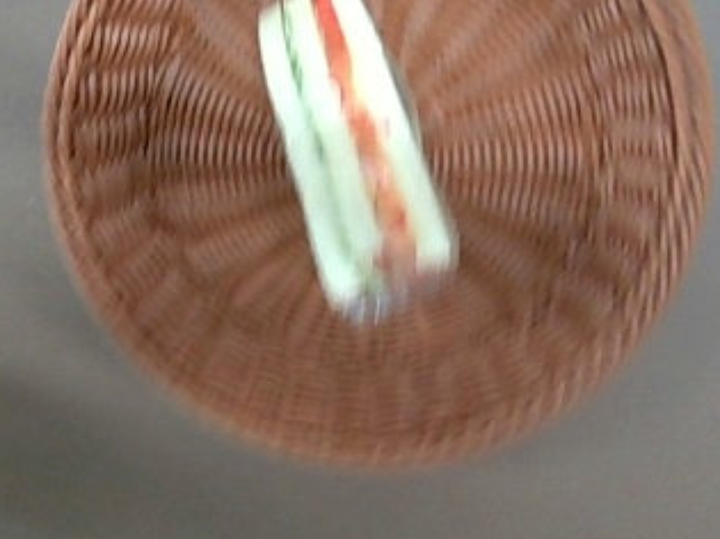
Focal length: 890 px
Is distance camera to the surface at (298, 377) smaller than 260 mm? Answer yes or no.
No
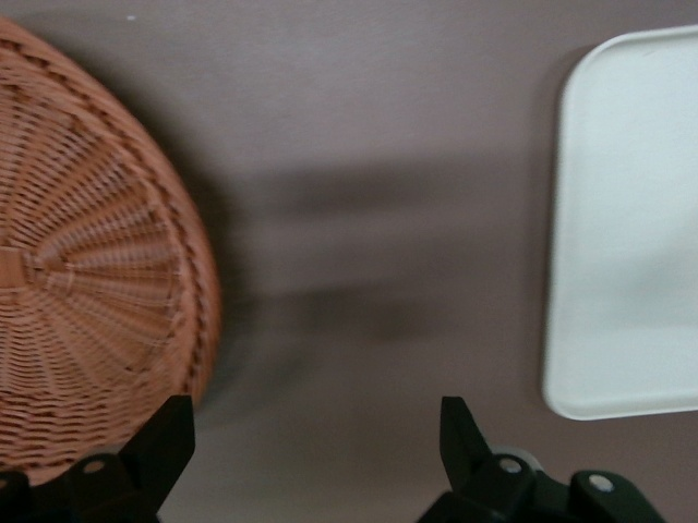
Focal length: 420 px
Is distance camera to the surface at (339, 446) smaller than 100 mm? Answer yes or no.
No
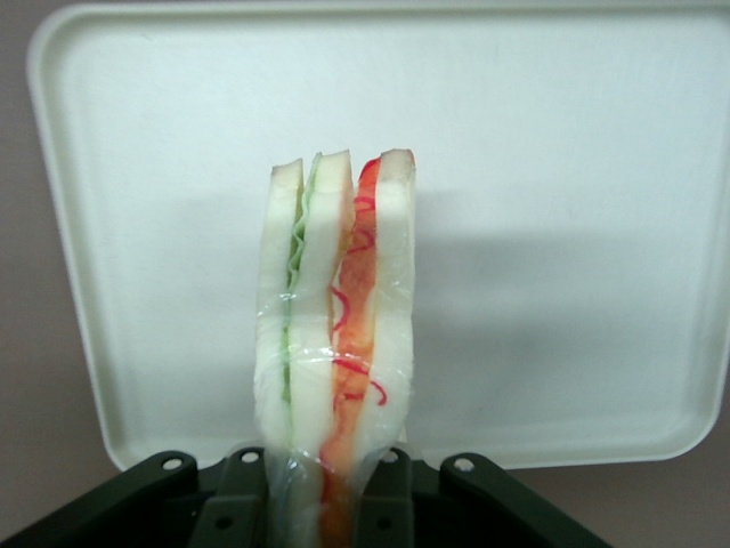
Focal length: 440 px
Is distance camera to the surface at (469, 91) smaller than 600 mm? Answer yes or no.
Yes
